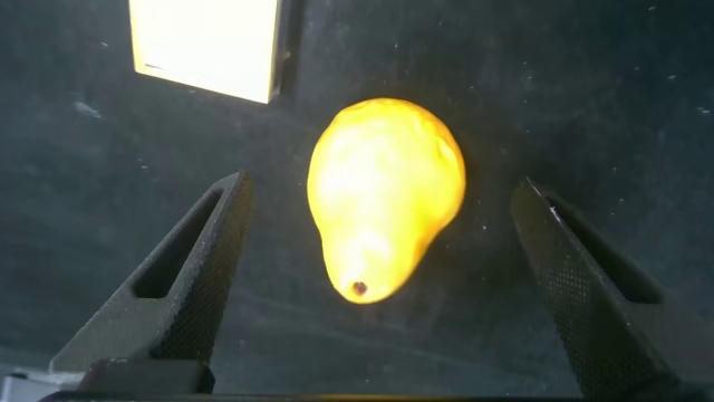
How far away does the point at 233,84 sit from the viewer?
156 mm

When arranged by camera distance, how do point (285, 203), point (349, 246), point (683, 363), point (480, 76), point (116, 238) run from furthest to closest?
point (116, 238), point (285, 203), point (480, 76), point (349, 246), point (683, 363)

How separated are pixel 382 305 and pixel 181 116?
0.163 metres

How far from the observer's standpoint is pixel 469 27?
0.150m

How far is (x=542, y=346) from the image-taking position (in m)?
0.238

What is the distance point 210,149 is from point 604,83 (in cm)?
19.0

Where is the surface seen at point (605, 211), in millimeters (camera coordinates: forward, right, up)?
(184, 128, -4)

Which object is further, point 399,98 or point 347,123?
point 399,98

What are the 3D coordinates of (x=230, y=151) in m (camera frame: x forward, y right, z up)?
(0.192, -0.066, 0.028)

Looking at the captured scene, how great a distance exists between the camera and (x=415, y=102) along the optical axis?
0.551 feet

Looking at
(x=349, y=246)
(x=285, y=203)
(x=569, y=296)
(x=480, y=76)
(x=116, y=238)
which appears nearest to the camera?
(x=569, y=296)

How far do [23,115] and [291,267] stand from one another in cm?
16.9

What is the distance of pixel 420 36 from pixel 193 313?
0.136 m

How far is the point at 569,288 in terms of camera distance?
95mm

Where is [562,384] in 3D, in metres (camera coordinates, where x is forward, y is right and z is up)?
(0.254, 0.147, -0.127)

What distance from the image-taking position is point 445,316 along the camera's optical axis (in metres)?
0.236

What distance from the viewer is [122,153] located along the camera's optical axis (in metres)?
0.201

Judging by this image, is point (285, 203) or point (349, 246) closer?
point (349, 246)

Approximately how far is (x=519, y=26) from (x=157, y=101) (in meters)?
0.172

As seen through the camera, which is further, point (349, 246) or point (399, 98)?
point (399, 98)

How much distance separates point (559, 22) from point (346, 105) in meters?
0.095

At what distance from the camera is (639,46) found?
146 millimetres

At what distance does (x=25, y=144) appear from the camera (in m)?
0.205
